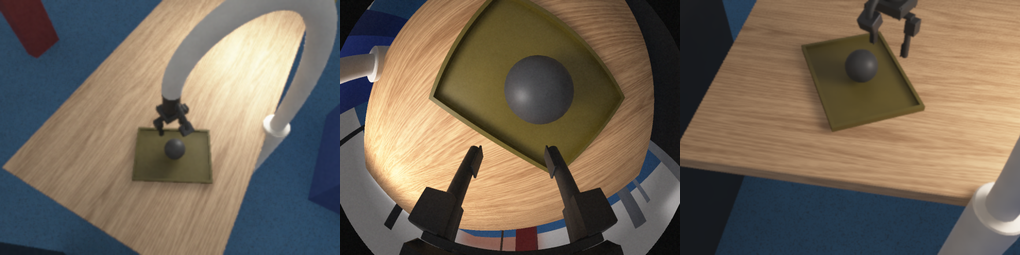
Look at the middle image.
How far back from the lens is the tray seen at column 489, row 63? 12.5 centimetres
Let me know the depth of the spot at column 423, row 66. 12.7 centimetres
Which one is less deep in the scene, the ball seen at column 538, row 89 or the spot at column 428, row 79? The ball seen at column 538, row 89
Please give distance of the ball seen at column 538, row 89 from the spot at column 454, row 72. 11.9 centimetres
